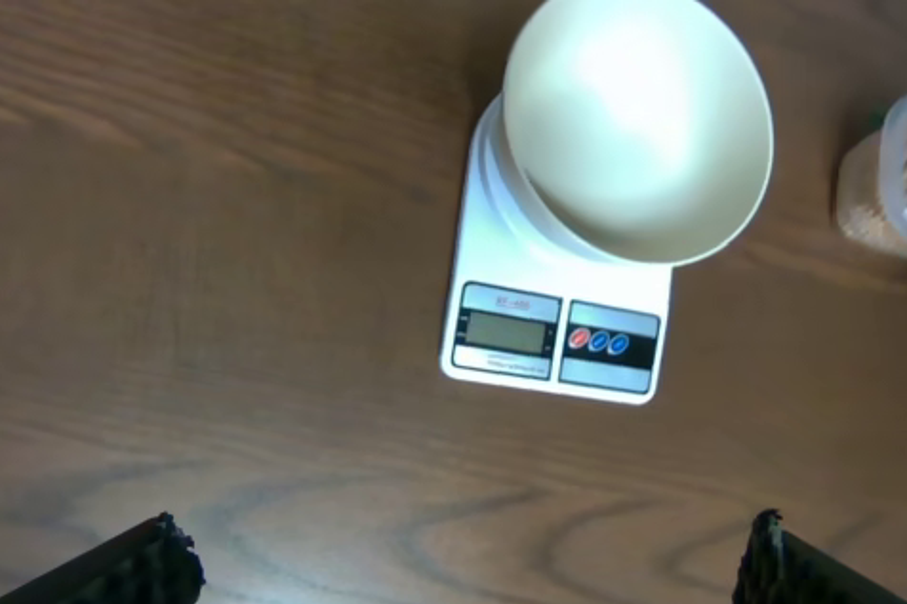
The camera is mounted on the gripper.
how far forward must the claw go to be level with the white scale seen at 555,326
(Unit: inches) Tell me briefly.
Close to 12 in.
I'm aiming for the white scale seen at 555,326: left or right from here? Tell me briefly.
Should be right.
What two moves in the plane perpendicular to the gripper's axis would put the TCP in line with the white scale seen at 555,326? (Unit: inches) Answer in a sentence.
You'd move 2 in right and 4 in down.
